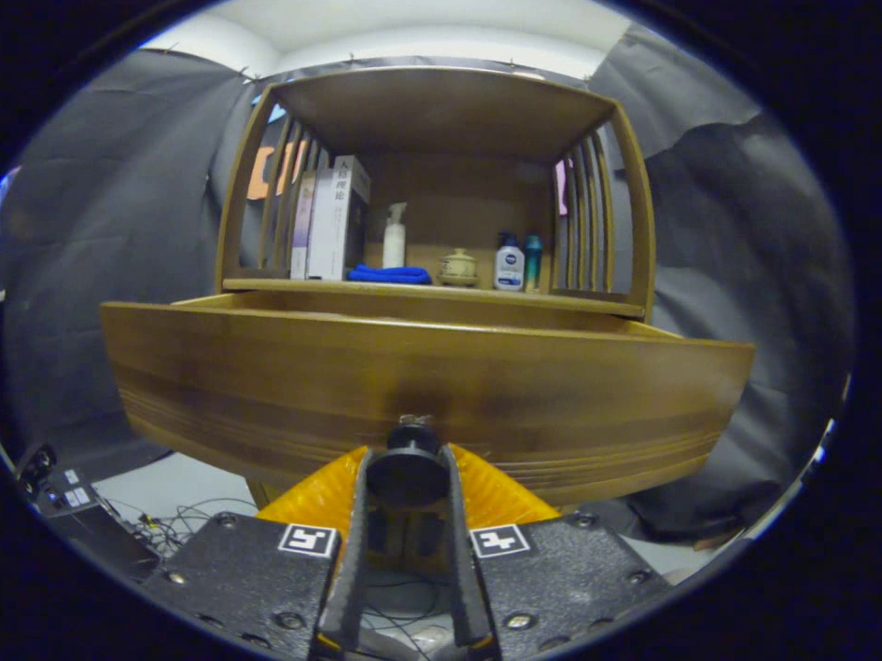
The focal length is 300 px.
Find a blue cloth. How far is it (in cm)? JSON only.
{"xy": [403, 275], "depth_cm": 51.1}
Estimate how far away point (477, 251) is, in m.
0.632
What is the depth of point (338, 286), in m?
0.308
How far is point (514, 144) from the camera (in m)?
0.483
